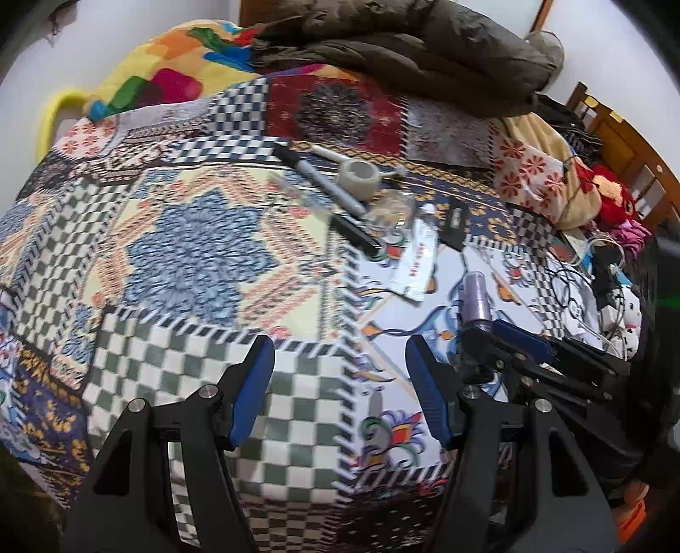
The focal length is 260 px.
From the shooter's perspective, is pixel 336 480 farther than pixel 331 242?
No

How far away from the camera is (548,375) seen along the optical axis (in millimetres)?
90

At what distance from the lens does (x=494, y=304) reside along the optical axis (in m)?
0.203

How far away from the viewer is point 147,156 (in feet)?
0.782

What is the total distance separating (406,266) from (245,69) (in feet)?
1.659

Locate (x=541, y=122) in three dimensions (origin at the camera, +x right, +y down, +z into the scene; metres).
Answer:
(0.474, -0.358, 0.399)

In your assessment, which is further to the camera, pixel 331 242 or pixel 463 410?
pixel 331 242

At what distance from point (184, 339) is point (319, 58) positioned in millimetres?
411

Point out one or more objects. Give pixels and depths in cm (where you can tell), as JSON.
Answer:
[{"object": "white tube", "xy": [419, 264], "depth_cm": 20.9}, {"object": "patchwork bedspread", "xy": [183, 255], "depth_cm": 17.8}, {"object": "tape roll", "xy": [360, 176], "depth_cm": 22.9}, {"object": "brown jacket", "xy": [425, 51]}]

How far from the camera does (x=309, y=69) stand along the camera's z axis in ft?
0.973

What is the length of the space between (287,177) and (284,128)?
0.159 m

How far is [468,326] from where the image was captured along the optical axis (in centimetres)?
16.6

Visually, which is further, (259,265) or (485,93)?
(485,93)

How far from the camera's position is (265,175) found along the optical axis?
9.24 inches

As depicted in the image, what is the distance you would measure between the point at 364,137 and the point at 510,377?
1.159 ft

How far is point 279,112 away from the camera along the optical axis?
1.055 feet

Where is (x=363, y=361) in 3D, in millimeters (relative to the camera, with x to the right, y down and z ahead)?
(15, 56, 162)

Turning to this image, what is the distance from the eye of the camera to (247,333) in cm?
15.8
